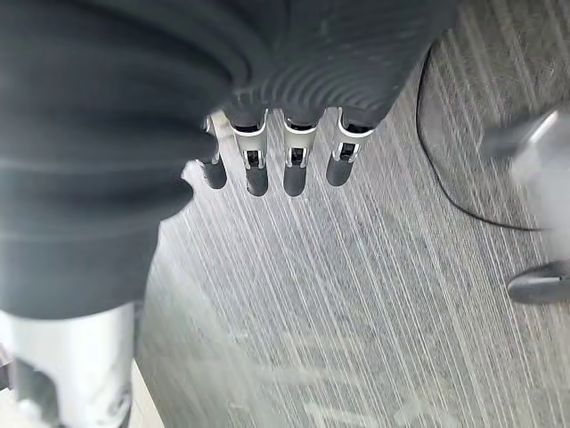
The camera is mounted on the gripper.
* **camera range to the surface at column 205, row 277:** 46 inches
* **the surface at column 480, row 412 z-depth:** 25 inches
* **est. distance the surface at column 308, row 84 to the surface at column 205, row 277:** 46 inches
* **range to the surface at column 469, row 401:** 25 inches
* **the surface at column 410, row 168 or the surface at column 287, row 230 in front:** the surface at column 410, row 168
